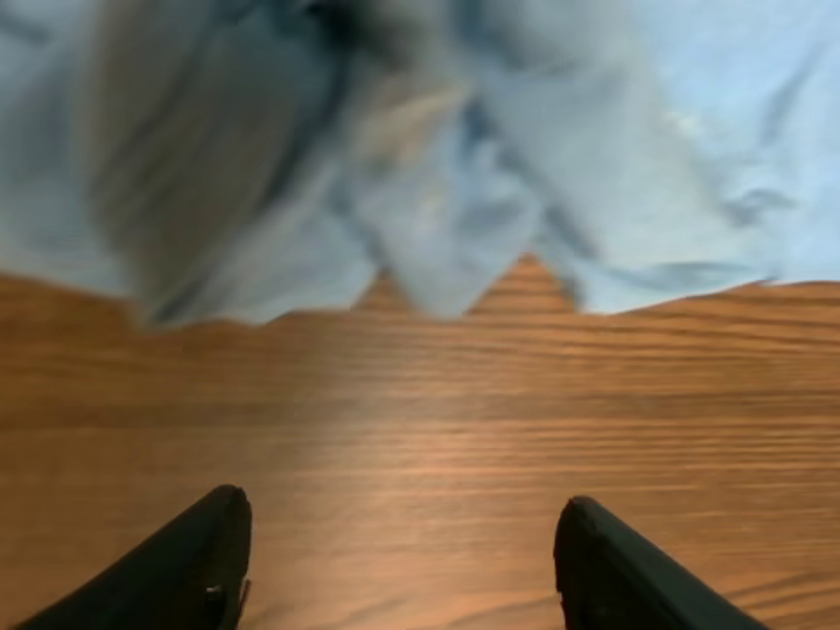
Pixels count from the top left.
Query: What is the forward (approach-axis) distance from the jaw tips to the blue cloth at pixel (695, 146)?
Result: Around 85 millimetres.
Query: Report the horizontal and vertical correction that brings the gripper in line with the blue cloth at pixel (695, 146).
Result: 78 millimetres to the right / 47 millimetres up.
